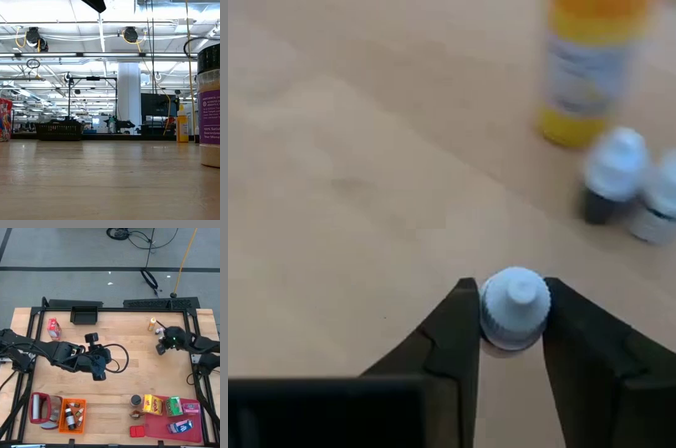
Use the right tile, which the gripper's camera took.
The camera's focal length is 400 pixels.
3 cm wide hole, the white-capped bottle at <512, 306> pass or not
yes
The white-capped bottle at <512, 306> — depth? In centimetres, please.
8.4 cm
